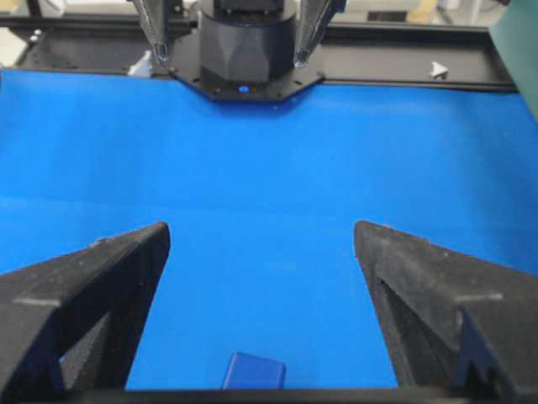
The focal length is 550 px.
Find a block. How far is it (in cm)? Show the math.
Pixel: (254, 369)
Endpoints: (227, 370), (286, 370)
Apparent size = 286 − 227 = 59 px
True size ≈ 4.0 cm
Distance = focal length × true size / apparent size = 550 × 4.0 / 59 = 37.3 cm
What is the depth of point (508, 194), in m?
0.579
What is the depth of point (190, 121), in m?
0.640
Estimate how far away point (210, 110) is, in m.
0.657
